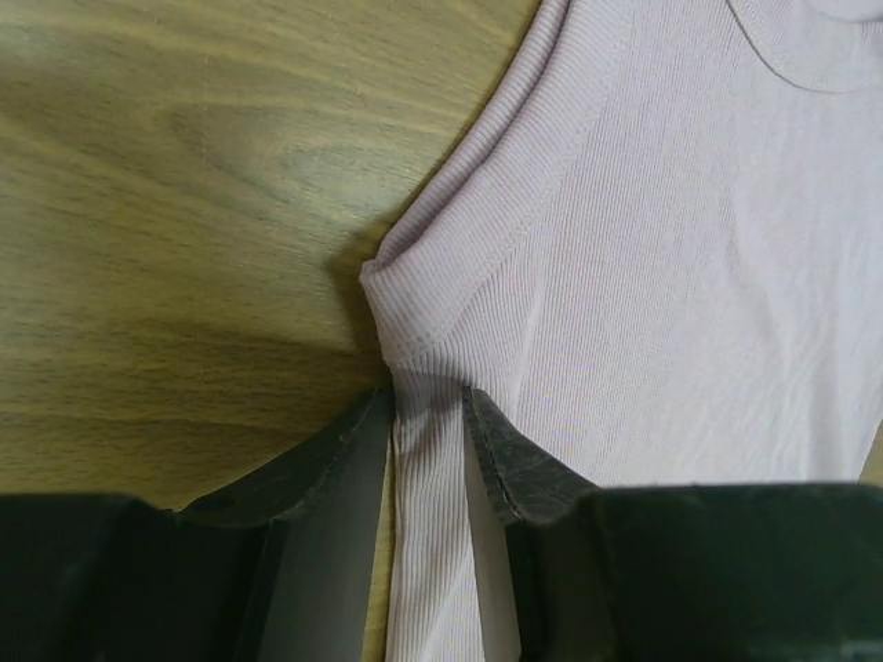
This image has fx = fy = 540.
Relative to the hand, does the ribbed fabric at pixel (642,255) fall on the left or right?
right
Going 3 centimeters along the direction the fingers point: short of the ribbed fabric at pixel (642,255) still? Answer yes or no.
Yes
